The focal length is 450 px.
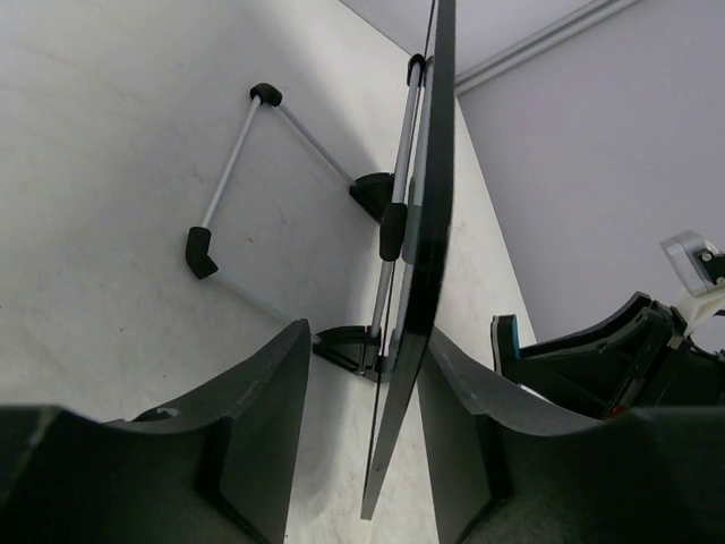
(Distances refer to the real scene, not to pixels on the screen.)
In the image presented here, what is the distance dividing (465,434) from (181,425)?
0.148ft

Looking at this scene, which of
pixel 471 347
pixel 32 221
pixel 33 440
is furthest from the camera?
pixel 471 347

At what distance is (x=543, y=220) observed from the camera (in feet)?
2.578

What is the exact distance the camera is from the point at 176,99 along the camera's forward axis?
0.240 meters

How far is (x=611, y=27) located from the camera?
2.328 feet

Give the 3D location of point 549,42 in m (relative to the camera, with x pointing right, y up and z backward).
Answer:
(0.314, 0.402, -0.748)

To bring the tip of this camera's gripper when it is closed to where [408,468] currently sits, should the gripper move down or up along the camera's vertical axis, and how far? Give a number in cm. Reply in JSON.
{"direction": "down", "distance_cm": 12.1}

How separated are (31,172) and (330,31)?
34.4cm

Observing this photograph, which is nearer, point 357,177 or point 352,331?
point 352,331

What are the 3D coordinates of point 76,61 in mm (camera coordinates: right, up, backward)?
(-130, 98, -198)

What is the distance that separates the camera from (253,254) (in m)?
0.255

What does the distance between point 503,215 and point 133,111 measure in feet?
2.321

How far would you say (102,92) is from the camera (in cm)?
20.4

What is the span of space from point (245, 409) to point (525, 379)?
34.1 cm

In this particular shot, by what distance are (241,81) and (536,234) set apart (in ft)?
2.084

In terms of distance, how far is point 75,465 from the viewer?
3.7 centimetres

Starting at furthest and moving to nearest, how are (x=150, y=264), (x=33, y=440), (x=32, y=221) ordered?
(x=150, y=264)
(x=32, y=221)
(x=33, y=440)

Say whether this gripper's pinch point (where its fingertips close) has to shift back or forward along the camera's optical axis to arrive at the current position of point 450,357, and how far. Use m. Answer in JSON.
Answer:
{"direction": "back", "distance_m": 0.042}

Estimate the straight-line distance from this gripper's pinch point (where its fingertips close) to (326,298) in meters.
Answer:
0.153

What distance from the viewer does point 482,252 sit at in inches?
25.33

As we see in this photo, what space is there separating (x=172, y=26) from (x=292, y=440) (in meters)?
0.250

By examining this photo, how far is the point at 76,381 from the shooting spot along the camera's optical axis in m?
0.161

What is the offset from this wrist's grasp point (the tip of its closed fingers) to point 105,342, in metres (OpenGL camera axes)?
(-0.100, -0.008, -0.024)

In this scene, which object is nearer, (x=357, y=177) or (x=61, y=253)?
(x=61, y=253)

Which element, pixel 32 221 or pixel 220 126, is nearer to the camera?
pixel 32 221

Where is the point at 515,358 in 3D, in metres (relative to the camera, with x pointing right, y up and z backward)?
(0.128, -0.067, -0.375)

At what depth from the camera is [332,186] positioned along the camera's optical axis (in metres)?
0.349
